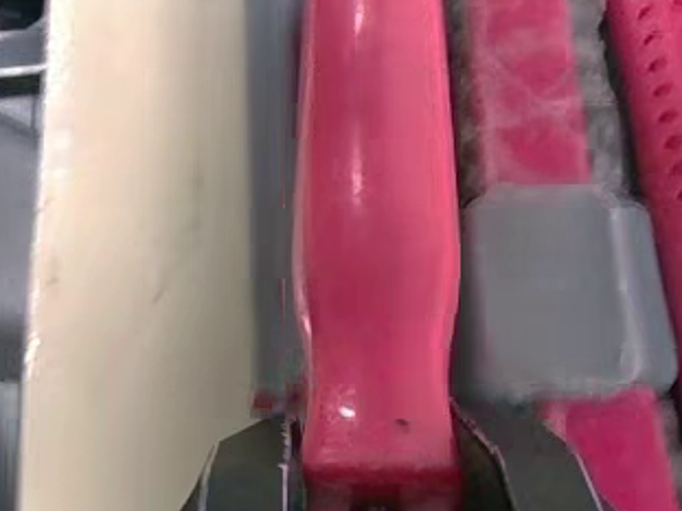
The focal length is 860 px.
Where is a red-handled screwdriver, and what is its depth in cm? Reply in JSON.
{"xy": [376, 169], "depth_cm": 10.6}
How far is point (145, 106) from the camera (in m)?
0.15
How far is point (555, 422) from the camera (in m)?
0.11
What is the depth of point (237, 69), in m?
0.15
